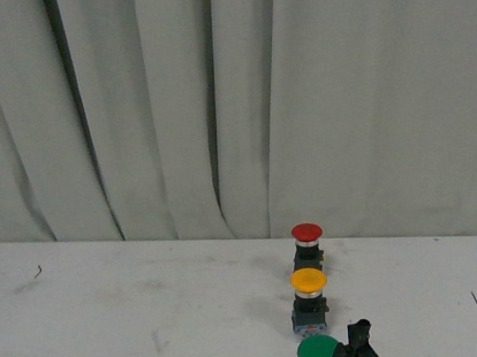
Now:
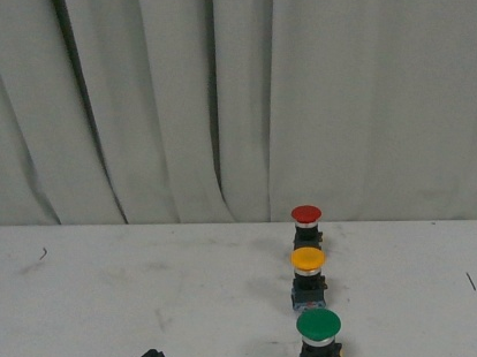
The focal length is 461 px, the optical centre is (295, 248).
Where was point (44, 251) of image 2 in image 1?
[39, 269]
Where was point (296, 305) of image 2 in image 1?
[297, 328]
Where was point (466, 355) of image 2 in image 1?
out of view
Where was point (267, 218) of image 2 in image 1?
[267, 234]
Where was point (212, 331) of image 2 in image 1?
[210, 354]
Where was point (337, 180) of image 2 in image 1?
[338, 196]
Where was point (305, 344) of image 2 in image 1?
out of view
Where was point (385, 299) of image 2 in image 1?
[388, 321]
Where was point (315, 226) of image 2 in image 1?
[315, 244]
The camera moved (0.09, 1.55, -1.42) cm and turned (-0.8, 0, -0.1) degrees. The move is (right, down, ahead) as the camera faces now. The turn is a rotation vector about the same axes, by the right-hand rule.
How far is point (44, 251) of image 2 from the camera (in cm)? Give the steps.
Same point in image 1: (39, 269)
Lens distortion: small
Without the rotation = (39, 269) rotated by (0.8, 0, 0.1) degrees = (39, 262)
Shift in y = 262 - 251 = 11 px
Pixels from centre = 262 - 248 = 14 px
Depth = (focal length · move down - pixels from centre · move ahead) / shift = (461 · 1.55 - 14 · (-1.42)) / 11 = (714.55 - (-19.88)) / 11 = 734.43 / 11 = 66.8 cm
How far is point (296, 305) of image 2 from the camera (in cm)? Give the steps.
Same point in image 1: (297, 328)
Lens distortion: small
Without the rotation = (297, 328) rotated by (0.8, 0, 0.1) degrees = (297, 321)
Shift in y = 321 - 305 = 16 px
Pixels from centre = 321 - 248 = 73 px
Depth = (focal length · move down - pixels from centre · move ahead) / shift = (461 · 1.55 - 73 · (-1.42)) / 16 = (714.55 - (-103.66)) / 16 = 818.21 / 16 = 51.1 cm
